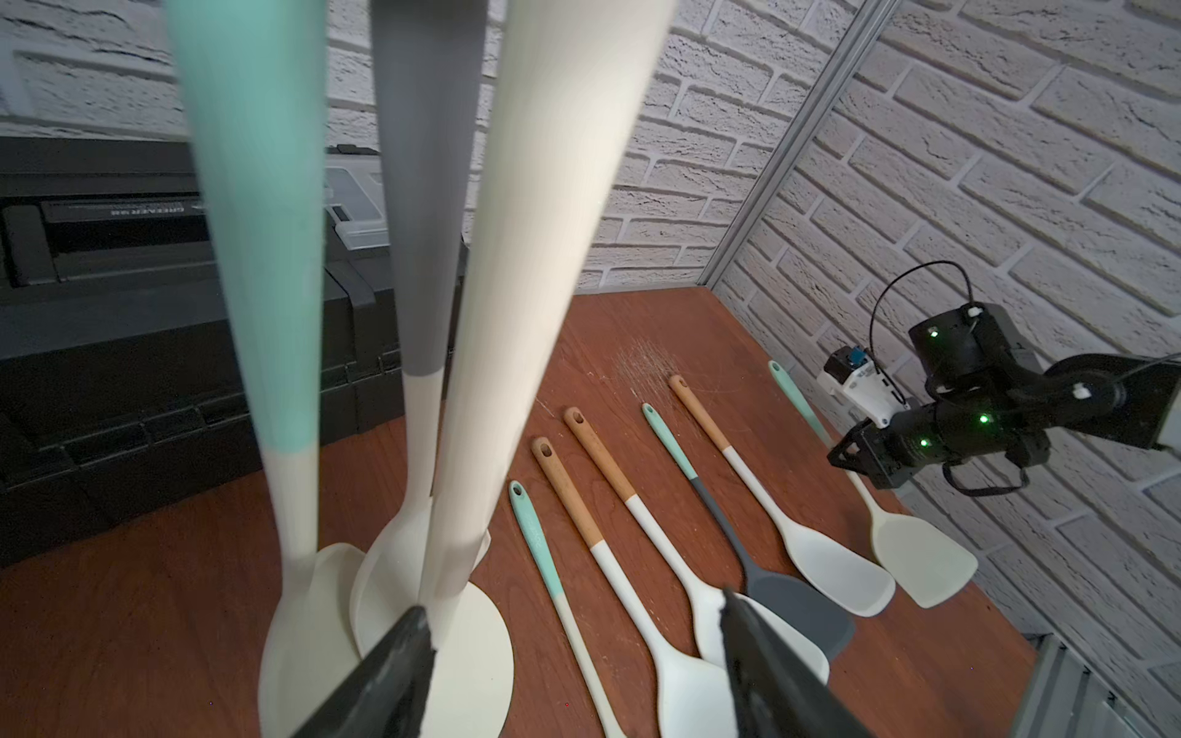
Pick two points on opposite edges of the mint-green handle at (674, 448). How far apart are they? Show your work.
True size ≈ 11.0 cm
Opposite edges: (643, 403), (694, 478)
Size in the image = √((694 - 643)² + (478 - 403)²) = 91 px
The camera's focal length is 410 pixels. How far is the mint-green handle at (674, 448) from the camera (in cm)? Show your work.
Distance from the camera = focal length × true size / size in the image = 410 × 11.0 / 91 = 49.6 cm
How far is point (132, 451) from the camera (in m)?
0.249
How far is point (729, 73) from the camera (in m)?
0.567
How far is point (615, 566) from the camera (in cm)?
39.5
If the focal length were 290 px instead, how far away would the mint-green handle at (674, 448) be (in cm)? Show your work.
Distance from the camera = focal length × true size / size in the image = 290 × 11.0 / 91 = 35.1 cm
